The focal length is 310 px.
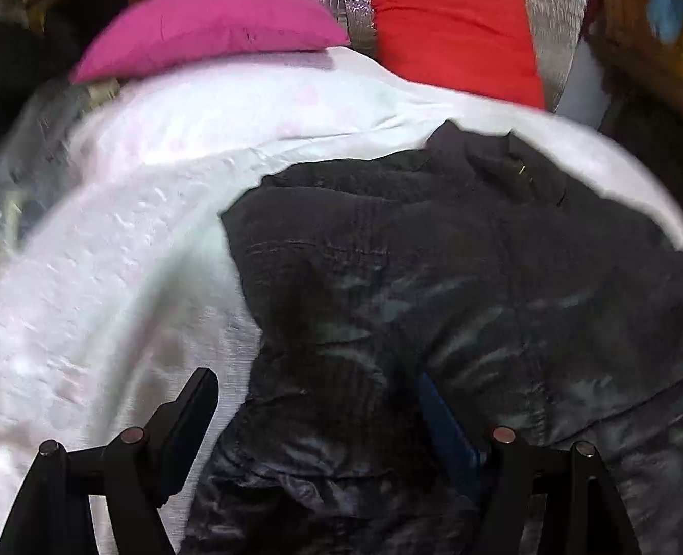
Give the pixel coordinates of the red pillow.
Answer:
(454, 35)

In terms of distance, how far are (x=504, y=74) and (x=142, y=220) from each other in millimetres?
694

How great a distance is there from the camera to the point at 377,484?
93 millimetres

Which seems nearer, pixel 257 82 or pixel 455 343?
pixel 455 343

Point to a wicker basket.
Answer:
(659, 35)

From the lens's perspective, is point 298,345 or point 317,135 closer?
point 298,345

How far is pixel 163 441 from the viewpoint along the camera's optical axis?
0.208 ft

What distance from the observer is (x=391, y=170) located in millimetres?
253

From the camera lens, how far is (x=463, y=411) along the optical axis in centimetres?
8.1

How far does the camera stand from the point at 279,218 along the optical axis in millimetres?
185

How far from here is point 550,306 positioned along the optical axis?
0.14 metres

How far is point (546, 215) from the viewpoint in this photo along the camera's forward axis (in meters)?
0.21

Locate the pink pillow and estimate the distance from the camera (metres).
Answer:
(214, 30), 0.270 metres

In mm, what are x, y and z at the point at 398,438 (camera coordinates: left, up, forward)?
(-22, -58, 102)

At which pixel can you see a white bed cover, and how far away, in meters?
[102,295], 0.191 meters

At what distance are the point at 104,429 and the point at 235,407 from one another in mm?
83

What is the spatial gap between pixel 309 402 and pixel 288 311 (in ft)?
0.15

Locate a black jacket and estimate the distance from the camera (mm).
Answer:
[444, 306], 139 mm

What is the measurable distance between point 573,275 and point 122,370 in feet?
0.94

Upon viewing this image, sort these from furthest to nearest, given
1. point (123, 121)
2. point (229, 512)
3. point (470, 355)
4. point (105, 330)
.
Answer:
point (123, 121)
point (105, 330)
point (470, 355)
point (229, 512)

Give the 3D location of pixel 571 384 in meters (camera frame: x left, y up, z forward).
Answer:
(-0.108, -0.047, 0.110)

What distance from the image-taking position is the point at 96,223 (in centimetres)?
26.0
